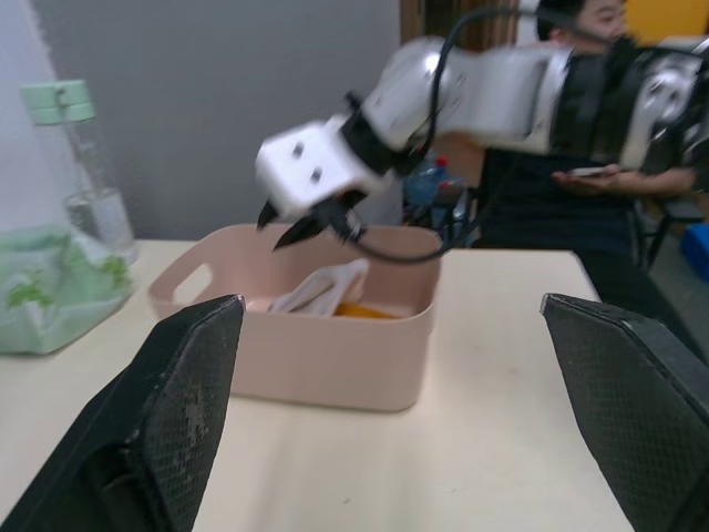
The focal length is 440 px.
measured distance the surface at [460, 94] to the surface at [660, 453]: 0.26 metres
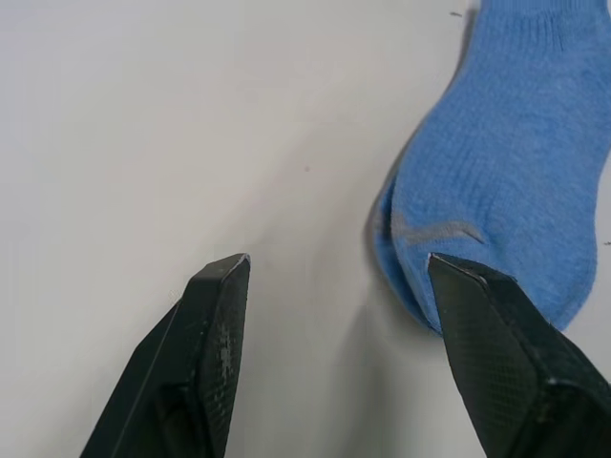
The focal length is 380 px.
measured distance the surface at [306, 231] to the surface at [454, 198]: 0.06 metres
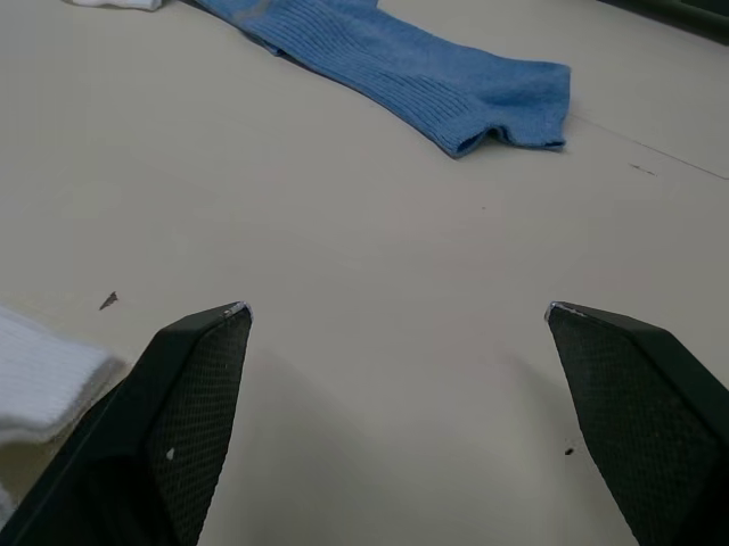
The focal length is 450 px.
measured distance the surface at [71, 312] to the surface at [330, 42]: 0.21 metres
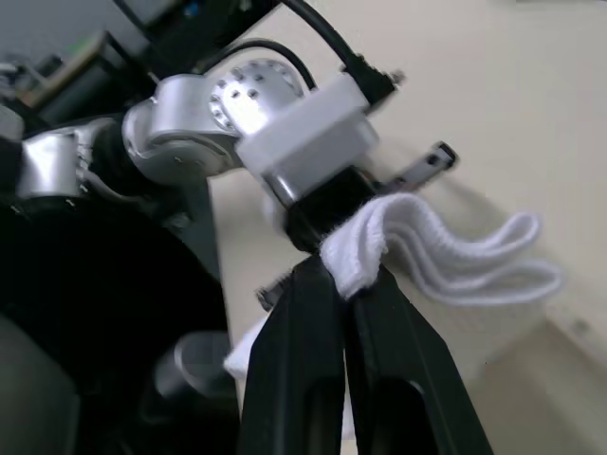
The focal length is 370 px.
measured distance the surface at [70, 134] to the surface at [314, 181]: 0.25 metres
